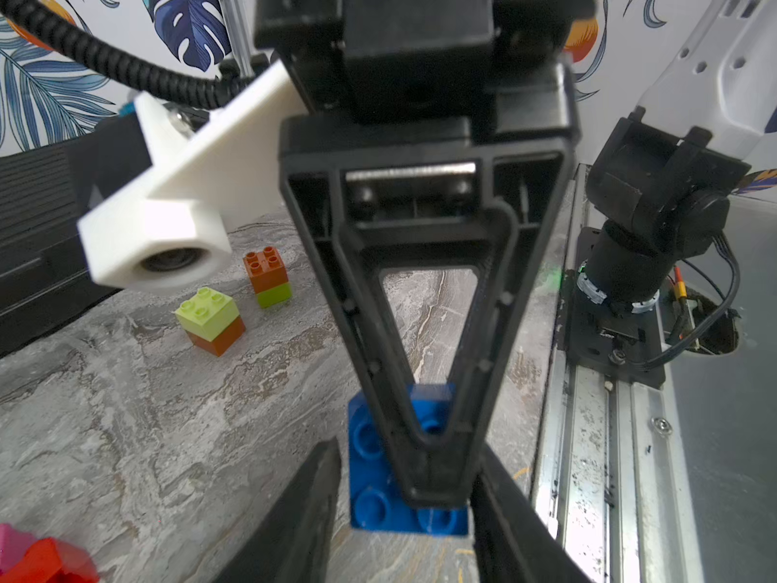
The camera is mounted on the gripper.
Query: The gripper needs to line up with the blue lego brick at (377, 484); what side-to-side move does that take? Report lengths in cm.
Result: Left 0.7 centimetres.
